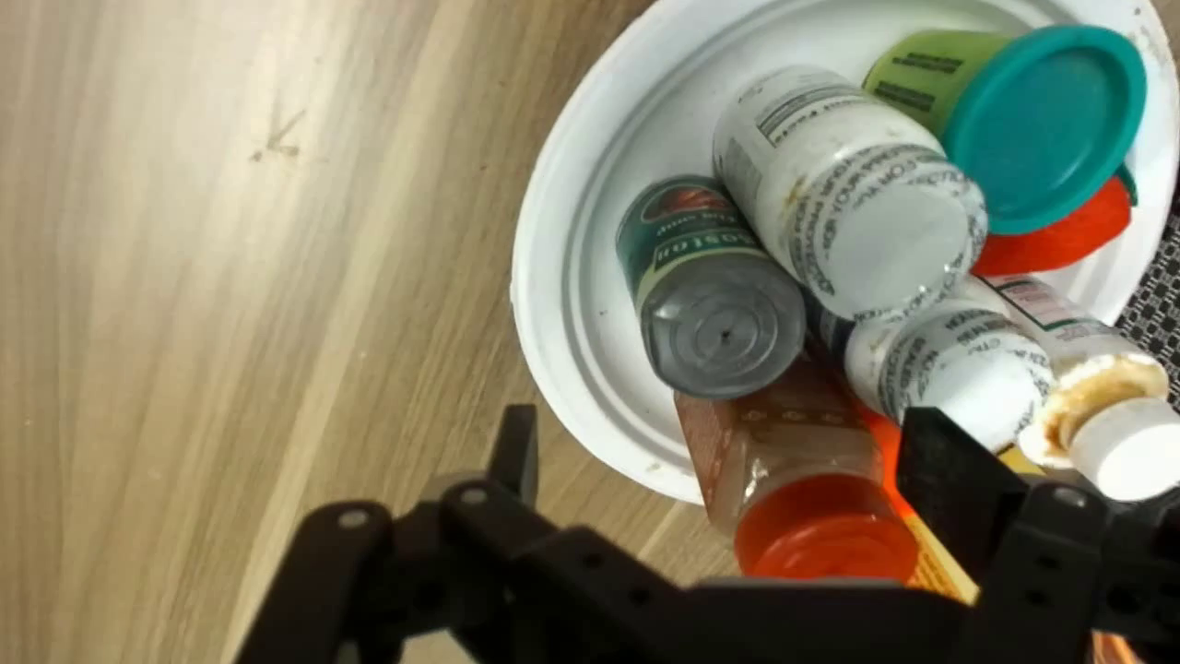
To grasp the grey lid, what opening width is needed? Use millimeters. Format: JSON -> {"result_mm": 42}
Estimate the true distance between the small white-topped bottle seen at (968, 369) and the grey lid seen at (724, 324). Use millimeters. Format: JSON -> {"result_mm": 60}
